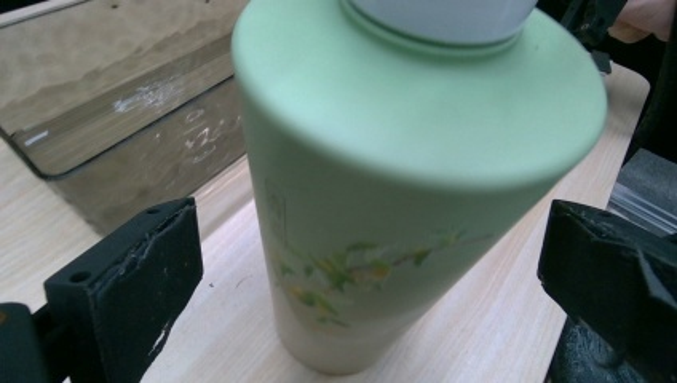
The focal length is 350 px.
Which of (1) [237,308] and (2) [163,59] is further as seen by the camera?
(2) [163,59]

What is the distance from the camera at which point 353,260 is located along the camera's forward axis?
0.266 feet

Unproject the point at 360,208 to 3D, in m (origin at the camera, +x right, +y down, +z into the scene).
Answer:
(0.004, 0.003, 0.065)

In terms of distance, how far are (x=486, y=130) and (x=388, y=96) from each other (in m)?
0.018

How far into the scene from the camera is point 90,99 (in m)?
0.304

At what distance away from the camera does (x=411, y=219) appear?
0.211 ft

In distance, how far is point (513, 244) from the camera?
258mm

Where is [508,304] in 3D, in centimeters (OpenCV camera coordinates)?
(11.3, 7.5, 23.0)

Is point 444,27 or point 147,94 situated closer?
point 444,27

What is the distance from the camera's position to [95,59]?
290mm

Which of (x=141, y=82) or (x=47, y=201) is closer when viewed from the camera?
(x=47, y=201)

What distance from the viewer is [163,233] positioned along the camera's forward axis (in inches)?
2.97

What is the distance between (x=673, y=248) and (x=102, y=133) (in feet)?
1.124

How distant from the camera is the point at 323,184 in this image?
0.064 m

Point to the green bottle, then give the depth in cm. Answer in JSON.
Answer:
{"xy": [399, 198], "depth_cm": 6.0}

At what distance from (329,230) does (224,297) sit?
0.168m

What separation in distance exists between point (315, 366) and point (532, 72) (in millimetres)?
175

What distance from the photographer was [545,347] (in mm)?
215
